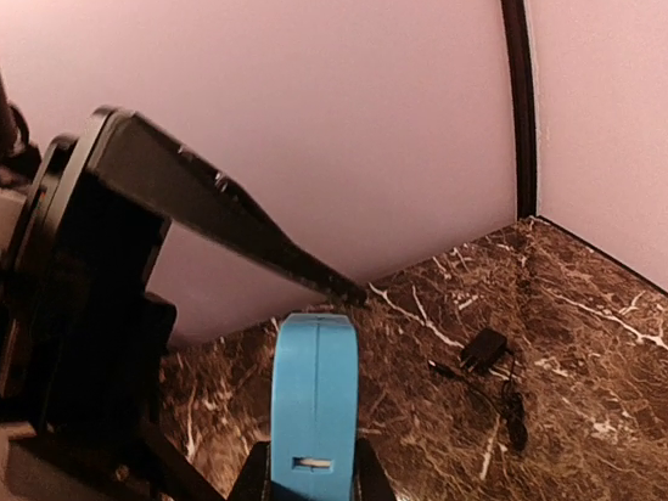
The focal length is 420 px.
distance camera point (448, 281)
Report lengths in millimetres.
620 millimetres
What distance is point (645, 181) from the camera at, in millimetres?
489 millimetres
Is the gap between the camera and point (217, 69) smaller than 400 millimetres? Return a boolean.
False
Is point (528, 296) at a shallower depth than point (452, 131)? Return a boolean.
True
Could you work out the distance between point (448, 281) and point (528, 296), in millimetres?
126 millimetres
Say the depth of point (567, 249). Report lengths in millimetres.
617 millimetres
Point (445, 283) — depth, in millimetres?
618 millimetres
